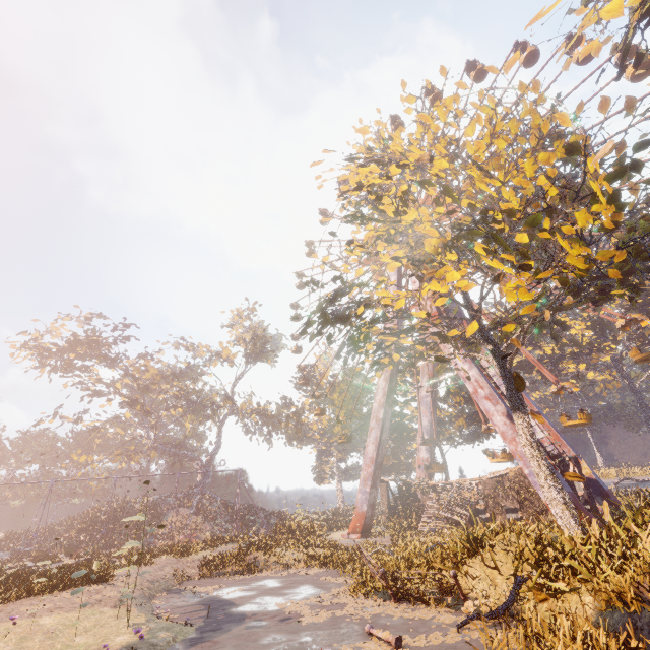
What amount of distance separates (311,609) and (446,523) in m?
15.2

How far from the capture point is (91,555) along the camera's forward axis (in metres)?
22.8

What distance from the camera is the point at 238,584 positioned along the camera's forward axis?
1323cm

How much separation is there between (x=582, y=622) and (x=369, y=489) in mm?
20482

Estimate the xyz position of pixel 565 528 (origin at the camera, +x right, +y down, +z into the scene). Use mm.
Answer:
(7056, 5982, 9547)

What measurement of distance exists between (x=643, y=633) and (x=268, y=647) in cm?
690

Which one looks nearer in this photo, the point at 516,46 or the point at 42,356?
the point at 516,46

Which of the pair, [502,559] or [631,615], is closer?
[631,615]

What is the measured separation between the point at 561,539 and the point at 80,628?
1287 cm

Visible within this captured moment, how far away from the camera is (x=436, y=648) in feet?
20.5

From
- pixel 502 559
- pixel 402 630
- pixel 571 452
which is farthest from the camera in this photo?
pixel 571 452

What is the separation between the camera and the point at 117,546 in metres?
29.4

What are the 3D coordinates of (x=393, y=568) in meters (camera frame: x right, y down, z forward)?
(2.40, 8.53, 11.39)

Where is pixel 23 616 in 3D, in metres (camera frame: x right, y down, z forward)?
(-7.69, 7.46, 8.30)

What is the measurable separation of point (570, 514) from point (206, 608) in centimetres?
1132

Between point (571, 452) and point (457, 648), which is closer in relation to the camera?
point (457, 648)

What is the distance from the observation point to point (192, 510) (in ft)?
125

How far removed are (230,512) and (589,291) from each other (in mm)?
44039

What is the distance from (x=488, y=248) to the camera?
28.2 feet

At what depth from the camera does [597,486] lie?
21578 millimetres

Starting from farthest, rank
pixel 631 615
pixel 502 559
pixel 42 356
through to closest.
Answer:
pixel 42 356, pixel 502 559, pixel 631 615

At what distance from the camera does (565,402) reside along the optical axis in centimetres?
6125

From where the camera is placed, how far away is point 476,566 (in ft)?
29.2
